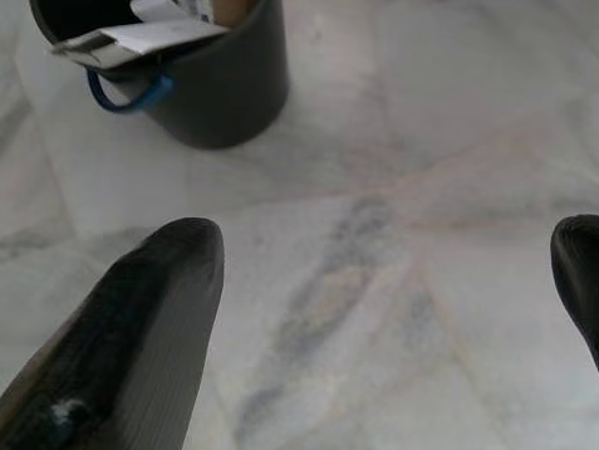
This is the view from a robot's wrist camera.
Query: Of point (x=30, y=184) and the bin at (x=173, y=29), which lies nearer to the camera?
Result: The bin at (x=173, y=29).
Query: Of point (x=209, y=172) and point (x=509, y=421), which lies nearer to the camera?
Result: Point (x=509, y=421).
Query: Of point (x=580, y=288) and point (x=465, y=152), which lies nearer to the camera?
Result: Point (x=580, y=288).
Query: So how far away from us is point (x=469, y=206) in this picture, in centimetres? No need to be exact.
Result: 75 centimeters.
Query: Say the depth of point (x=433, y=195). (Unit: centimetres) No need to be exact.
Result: 76 centimeters.
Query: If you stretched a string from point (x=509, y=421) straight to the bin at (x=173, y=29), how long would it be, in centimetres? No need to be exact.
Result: 65 centimeters.
